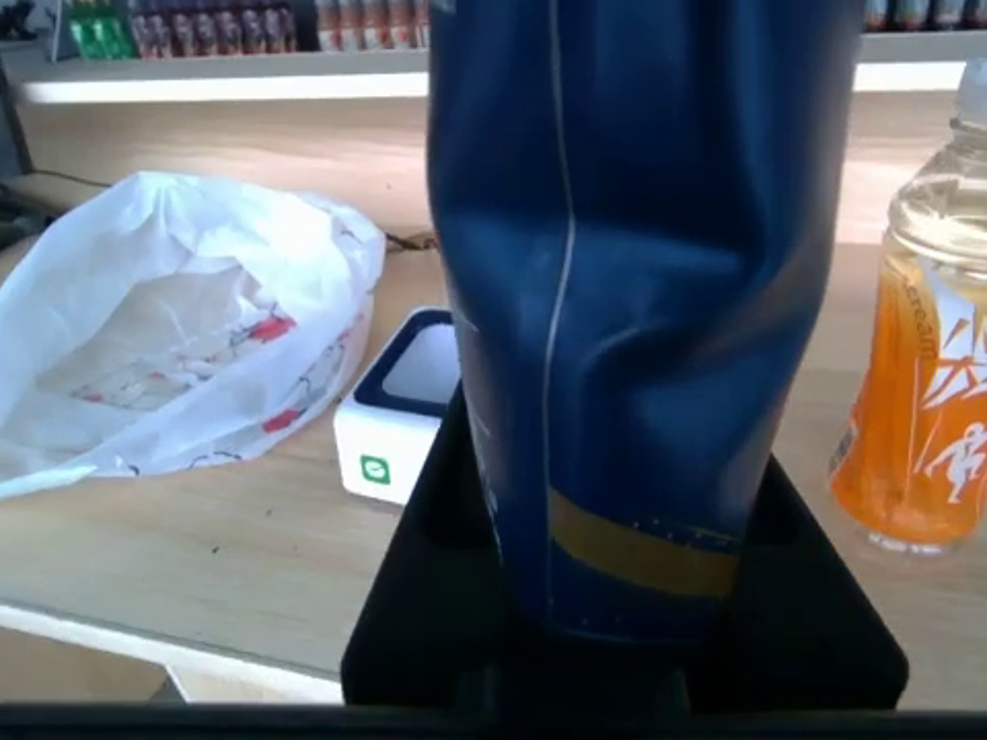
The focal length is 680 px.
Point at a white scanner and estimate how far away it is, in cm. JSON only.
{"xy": [404, 401], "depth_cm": 36.9}
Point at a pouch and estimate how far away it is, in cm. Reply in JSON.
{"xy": [642, 268], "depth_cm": 4.9}
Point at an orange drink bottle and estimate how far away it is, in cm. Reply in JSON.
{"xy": [961, 327], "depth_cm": 24.9}
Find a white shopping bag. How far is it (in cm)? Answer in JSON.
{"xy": [126, 352], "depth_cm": 54.8}
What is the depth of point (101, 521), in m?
0.40
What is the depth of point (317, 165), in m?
0.73
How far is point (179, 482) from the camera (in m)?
0.42
